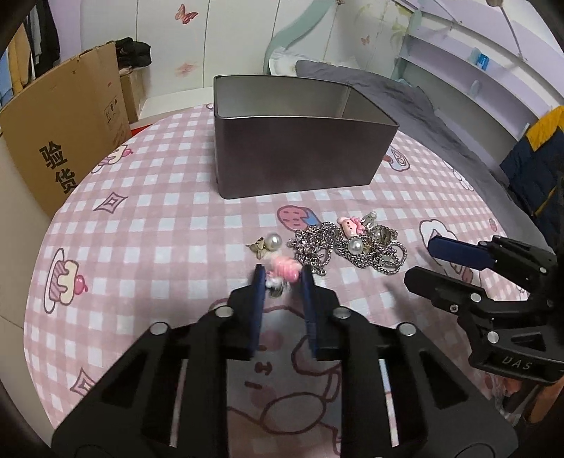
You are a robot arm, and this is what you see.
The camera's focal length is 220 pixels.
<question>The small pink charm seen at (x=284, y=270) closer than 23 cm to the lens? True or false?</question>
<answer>true</answer>
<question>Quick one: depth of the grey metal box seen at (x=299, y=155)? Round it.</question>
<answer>15 cm</answer>
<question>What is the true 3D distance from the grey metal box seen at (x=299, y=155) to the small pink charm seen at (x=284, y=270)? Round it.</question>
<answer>8 cm</answer>
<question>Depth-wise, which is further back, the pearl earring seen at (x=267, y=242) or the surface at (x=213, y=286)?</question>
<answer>the pearl earring seen at (x=267, y=242)</answer>
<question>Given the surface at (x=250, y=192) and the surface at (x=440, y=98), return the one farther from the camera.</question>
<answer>the surface at (x=440, y=98)</answer>
